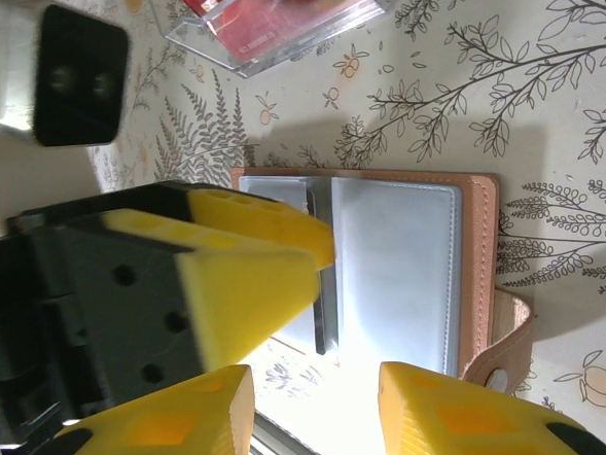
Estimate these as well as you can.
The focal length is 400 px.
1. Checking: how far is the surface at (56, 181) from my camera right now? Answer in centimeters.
14.8
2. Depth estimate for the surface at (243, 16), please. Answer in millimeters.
173
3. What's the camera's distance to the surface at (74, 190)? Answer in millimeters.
156
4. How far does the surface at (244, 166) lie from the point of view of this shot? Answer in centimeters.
24.5
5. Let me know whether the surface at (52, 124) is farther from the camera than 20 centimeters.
No
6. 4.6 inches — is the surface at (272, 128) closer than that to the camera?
No
